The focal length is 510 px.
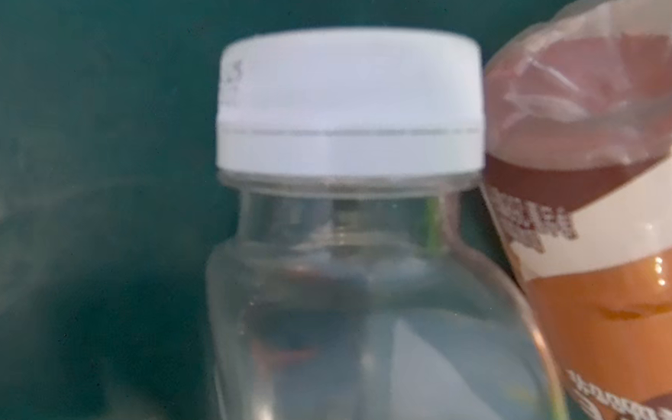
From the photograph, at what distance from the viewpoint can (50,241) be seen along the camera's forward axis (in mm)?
97

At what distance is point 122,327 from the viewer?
0.348 ft

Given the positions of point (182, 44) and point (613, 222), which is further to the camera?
point (182, 44)

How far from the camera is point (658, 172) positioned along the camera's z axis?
7.5 centimetres

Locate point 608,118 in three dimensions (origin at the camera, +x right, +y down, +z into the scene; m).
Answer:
(0.042, -0.013, 0.083)

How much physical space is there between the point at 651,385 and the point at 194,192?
3.48 inches

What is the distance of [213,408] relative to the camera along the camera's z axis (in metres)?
0.12

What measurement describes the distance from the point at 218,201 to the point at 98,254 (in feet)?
0.09

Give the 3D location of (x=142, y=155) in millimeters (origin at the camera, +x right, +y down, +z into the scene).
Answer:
(-40, -10, 101)

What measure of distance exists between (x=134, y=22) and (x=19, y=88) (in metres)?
0.02

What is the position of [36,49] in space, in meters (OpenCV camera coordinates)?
(-0.056, -0.028, 0.089)

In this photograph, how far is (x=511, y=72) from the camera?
0.341ft

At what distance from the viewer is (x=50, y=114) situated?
3.65 inches

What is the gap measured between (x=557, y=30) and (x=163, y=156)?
8.4 cm

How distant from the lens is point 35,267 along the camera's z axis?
97 millimetres

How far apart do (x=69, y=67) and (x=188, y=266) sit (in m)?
0.04

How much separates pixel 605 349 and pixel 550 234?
0.02 m

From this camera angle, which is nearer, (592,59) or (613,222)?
(613,222)

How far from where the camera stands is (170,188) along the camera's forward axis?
0.10 meters

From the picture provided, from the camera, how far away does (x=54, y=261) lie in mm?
98
